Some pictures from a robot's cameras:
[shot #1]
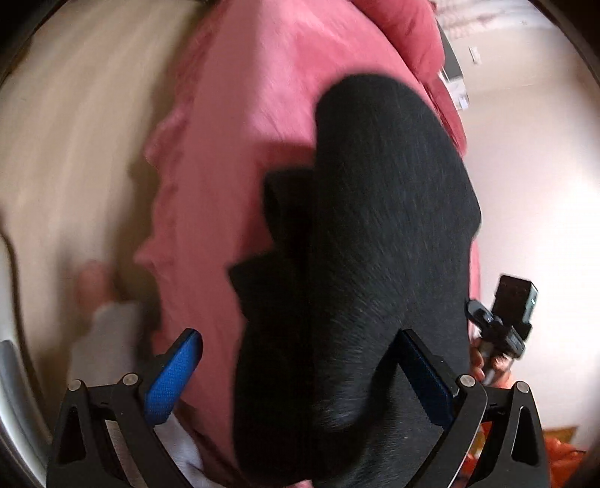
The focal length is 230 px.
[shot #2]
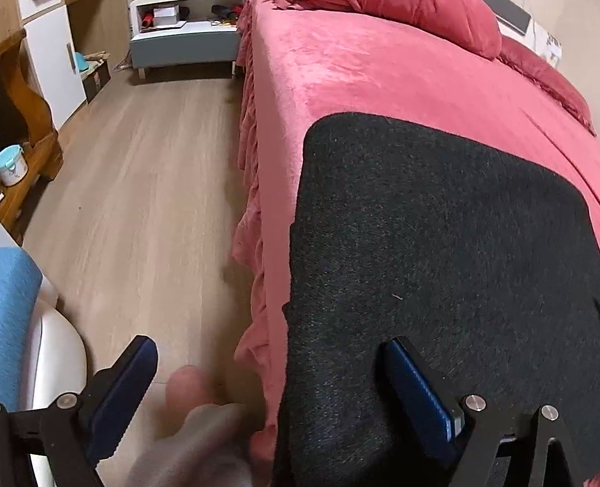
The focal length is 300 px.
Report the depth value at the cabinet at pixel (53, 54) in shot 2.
That's 0.664 m.
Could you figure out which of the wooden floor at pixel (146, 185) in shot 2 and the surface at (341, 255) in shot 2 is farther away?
Farther: the wooden floor at pixel (146, 185) in shot 2
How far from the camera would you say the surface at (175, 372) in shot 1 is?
0.075 m from the camera.
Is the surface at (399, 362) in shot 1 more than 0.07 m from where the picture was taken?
yes
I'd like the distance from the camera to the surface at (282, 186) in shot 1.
0.112 m, roughly.
